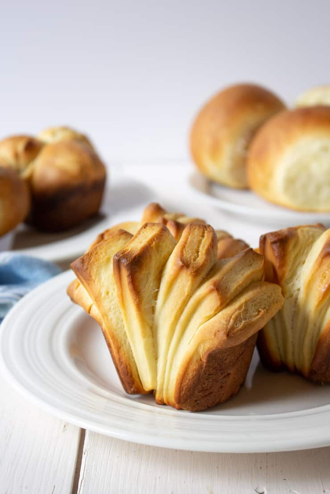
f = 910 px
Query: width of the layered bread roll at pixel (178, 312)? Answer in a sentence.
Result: The breadth of the layered bread roll at pixel (178, 312) is about 8.0 centimetres.
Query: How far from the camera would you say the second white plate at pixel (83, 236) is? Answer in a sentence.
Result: In this image, the depth of the second white plate at pixel (83, 236) is roughly 54.3 centimetres.
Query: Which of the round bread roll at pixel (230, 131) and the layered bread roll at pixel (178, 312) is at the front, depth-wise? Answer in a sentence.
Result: Between the layered bread roll at pixel (178, 312) and the round bread roll at pixel (230, 131), the nearer to the camera turns out to be the layered bread roll.
